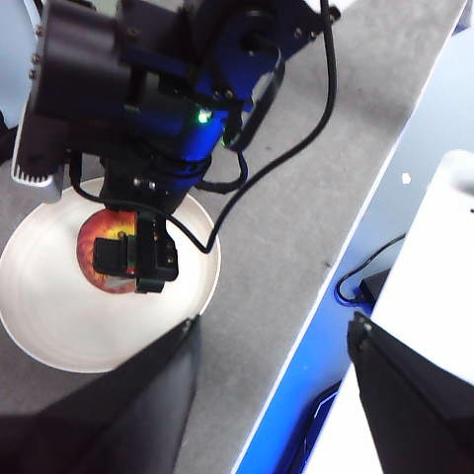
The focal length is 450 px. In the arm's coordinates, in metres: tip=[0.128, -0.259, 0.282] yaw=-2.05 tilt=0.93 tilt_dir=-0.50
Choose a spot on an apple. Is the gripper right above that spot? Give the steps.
Apple: at (88, 241)
Where the gripper would land: (269, 453)
Error right in the picture ≈ -0.146 m
Error up in the picture ≈ 0.145 m
Picture right, in the arm's axes = (cos(yaw), sin(yaw)) = (cos(-2.05), sin(-2.05)) = (-0.461, -0.887)
Picture up, in the arm's axes = (-sin(yaw), cos(yaw)) = (0.887, -0.461)
Move = error right * picture right + error up * picture up = -0.146 * (-0.461, -0.887) + 0.145 * (0.887, -0.461) = (0.196, 0.063) m
Target = tip + move = (0.128, -0.259) + (0.196, 0.063) = (0.324, -0.196) m
Distance to move = sqrt(0.196^2 + 0.063^2) = 0.206 m
Lined up (within 0.02 m)? 0.206 >= 0.02, so no
